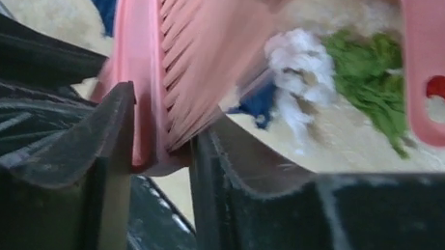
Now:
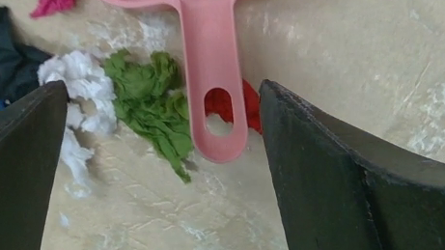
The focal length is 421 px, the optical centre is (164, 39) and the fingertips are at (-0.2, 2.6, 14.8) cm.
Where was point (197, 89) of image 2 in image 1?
[417, 75]
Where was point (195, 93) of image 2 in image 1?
[414, 79]
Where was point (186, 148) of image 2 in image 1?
[403, 127]
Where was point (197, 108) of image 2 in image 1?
[415, 93]
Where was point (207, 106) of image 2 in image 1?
[429, 90]
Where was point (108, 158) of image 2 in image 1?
[326, 125]
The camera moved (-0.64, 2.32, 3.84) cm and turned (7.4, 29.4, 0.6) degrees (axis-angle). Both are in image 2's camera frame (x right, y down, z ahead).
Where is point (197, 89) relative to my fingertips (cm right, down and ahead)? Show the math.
Match in image 1: (417, 75)
Lens distortion: small
Corrected for the turn = (417, 75) rotated by (-7.4, -29.4, -0.6) degrees = (178, 121)
Shift in y = 121 - 89 = 32 px
Pixels from centre = 121 - 39 = 82 px
Depth = (focal length * move down - pixels from centre * move ahead) / shift = (421 * 2.32 - 82 * 3.84) / 32 = (976.72 - 314.88) / 32 = 661.84 / 32 = 20.7 cm
Right of the camera = (x - centre x) * depth / focal length = (197 - 164) * 20.7 / 421 = 1.6 cm
Down from the camera = (y - centre y) * depth / focal length = (89 - 39) * 20.7 / 421 = 2.5 cm
From the fingertips = (right, down, depth) - fingertips = (1.6, 2.5, 20.7) - (-0.2, 2.6, 14.8) = (1.8, -0.1, 5.9) cm
Would the fingertips close on that exact spot? no
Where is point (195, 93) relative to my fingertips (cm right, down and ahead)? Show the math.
Match in image 1: (414, 79)
Lens distortion: small
Corrected for the turn = (414, 79) rotated by (-7.4, -29.4, -0.6) degrees = (176, 125)
Shift in y = 125 - 93 = 32 px
Pixels from centre = 125 - 39 = 86 px
Depth = (focal length * move down - pixels from centre * move ahead) / shift = (421 * 2.32 - 86 * 3.84) / 32 = (976.72 - 330.24) / 32 = 646.48 / 32 = 20.2 cm
Right of the camera = (x - centre x) * depth / focal length = (195 - 164) * 20.2 / 421 = 1.5 cm
Down from the camera = (y - centre y) * depth / focal length = (93 - 39) * 20.2 / 421 = 2.6 cm
From the fingertips = (right, down, depth) - fingertips = (1.5, 2.6, 20.2) - (-0.2, 2.6, 14.8) = (1.7, 0.0, 5.4) cm
Would the fingertips close on that exact spot? no
